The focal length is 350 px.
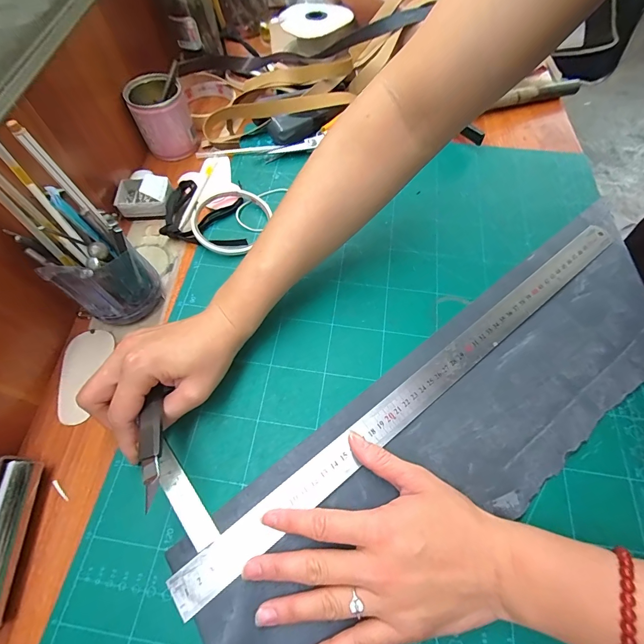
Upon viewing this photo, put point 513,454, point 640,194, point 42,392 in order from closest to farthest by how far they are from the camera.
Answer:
point 513,454, point 42,392, point 640,194

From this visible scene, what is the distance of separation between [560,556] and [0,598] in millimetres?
360

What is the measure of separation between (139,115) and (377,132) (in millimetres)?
295

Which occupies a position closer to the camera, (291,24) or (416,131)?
(416,131)

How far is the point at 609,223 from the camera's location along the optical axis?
1.278 ft

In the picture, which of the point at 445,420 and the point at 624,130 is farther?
the point at 624,130

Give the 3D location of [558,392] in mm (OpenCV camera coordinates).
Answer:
(208, 62, 303)

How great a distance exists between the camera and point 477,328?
13.00 inches

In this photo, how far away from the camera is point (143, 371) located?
0.25 m

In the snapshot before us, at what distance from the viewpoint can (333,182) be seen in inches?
10.67

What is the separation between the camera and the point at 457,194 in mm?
416

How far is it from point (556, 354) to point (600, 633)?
0.671 ft

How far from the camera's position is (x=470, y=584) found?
0.21 meters

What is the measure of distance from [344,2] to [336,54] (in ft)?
0.26

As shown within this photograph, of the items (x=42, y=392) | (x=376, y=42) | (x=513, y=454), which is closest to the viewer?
(x=513, y=454)

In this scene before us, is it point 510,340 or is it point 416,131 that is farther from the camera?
point 510,340

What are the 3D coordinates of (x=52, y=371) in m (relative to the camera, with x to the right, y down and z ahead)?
(-0.249, 0.046, 0.319)

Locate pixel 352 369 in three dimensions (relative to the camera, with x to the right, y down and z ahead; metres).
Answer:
(0.028, 0.044, 0.317)

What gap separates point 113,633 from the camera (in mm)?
231

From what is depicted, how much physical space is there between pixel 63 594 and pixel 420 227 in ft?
1.46

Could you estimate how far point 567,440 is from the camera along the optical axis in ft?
0.93

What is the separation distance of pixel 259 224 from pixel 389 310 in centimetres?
17.7

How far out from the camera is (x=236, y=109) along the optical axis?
1.462ft
